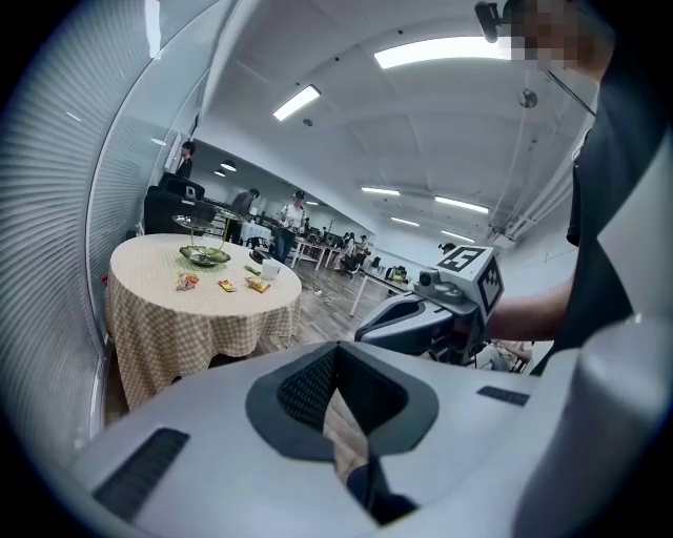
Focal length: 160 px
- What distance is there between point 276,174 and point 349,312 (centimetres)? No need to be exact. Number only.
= 400
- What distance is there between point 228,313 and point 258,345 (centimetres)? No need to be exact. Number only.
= 107
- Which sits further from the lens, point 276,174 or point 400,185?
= point 400,185
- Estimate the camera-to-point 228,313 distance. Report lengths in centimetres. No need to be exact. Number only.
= 42
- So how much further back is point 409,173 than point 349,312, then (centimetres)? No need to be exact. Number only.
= 118
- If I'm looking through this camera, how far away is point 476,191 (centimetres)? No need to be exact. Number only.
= 305
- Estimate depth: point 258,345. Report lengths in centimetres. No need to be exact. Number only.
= 124
